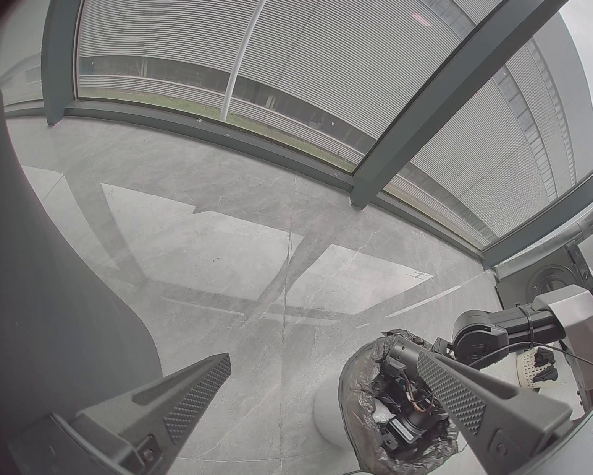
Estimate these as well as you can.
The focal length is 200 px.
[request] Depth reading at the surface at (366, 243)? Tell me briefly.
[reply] Roughly 75.5 cm from the viewpoint.
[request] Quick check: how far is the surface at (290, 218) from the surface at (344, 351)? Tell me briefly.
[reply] ~44.2 cm
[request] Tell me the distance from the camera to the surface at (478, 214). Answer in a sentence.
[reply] The surface at (478, 214) sits about 98.1 cm away.
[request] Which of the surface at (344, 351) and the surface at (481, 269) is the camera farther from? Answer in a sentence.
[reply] The more distant is the surface at (481, 269).
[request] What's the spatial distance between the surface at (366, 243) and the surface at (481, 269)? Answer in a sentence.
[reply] I'd say 138.9 cm.
